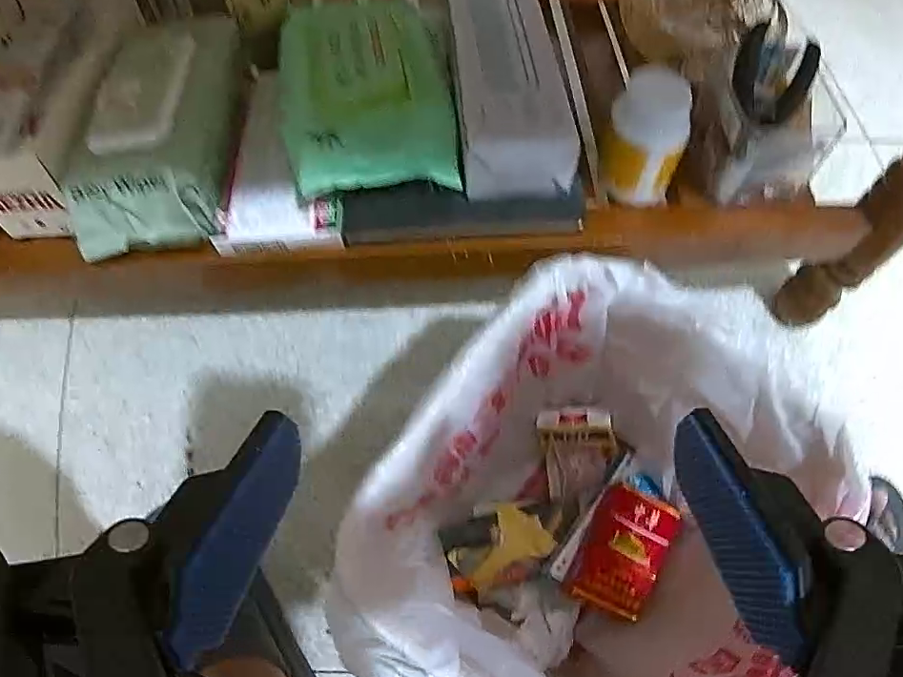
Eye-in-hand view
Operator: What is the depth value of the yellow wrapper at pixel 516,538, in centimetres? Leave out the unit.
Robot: 32.8
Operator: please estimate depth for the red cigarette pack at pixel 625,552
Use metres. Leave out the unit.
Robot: 0.353
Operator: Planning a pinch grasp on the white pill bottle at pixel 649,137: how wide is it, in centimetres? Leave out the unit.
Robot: 4.9
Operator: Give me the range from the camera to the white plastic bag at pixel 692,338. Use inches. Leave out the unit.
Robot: 11.4
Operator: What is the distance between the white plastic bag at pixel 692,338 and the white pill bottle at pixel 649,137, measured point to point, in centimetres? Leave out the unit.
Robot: 11.7
